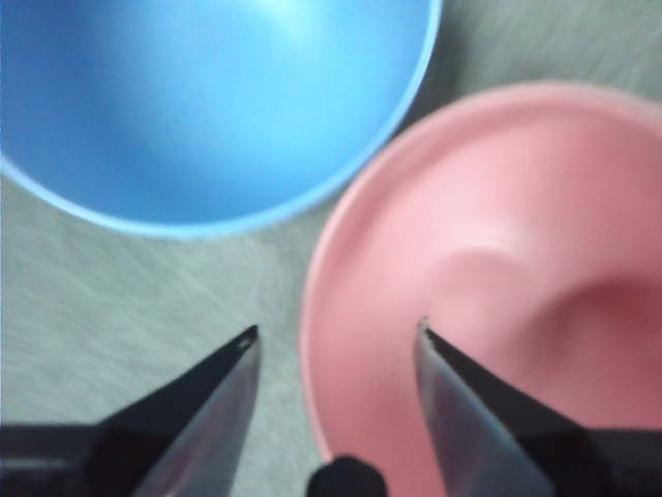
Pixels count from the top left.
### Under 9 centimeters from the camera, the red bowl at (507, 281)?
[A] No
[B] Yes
A

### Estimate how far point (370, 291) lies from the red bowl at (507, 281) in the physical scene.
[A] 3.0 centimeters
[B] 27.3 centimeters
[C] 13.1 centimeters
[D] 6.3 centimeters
D

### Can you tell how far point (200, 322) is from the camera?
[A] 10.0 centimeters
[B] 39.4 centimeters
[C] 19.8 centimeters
C

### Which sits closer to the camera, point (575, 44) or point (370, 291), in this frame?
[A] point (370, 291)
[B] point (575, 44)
A

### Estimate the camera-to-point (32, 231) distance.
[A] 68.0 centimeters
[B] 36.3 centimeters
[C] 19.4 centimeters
C

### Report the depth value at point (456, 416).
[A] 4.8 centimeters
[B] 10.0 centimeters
B

